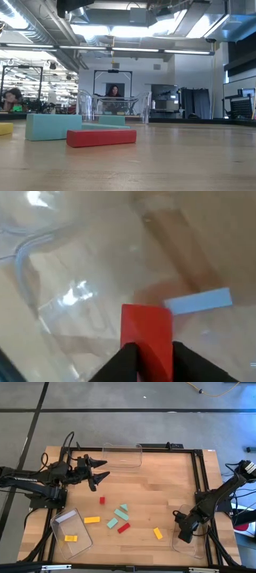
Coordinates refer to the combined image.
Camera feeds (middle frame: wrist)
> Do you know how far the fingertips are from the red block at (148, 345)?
19 millimetres.
